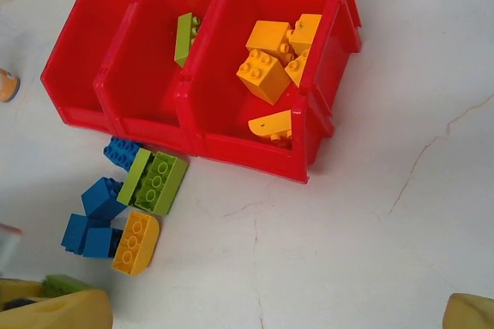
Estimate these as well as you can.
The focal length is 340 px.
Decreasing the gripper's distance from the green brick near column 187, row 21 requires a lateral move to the left.
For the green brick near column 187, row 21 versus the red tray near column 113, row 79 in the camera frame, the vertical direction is up.
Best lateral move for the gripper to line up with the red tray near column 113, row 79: left.
